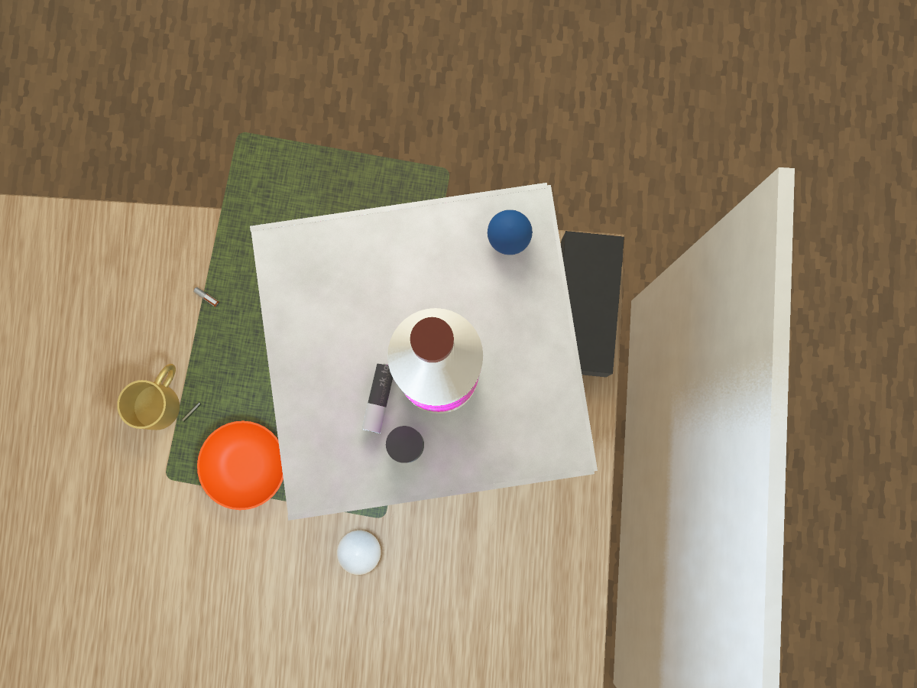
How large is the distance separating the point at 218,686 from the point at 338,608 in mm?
216

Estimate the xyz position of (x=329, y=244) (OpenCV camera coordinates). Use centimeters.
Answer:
(-12.7, -9.9, 101.6)

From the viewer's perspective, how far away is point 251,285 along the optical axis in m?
1.647

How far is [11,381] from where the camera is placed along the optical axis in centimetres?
163.0

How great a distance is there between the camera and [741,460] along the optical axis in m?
1.366

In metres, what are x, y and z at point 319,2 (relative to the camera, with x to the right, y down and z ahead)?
(-0.332, -0.811, 2.446)

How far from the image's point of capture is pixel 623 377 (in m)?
2.348

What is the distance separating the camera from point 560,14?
2.444 metres

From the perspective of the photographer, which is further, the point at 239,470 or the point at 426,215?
the point at 239,470

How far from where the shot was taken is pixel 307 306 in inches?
39.74

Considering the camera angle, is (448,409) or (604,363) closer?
(448,409)

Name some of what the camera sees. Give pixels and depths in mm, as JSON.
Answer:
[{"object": "battery", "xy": [206, 296], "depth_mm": 1634}, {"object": "bowl", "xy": [240, 465], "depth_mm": 1611}]

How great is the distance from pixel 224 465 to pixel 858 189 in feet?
5.298

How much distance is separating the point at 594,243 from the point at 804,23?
121.5cm

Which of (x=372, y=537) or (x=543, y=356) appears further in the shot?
(x=372, y=537)

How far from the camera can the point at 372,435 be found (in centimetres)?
99.6

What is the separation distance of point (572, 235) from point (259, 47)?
1192mm

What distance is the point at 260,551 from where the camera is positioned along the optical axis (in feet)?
5.255
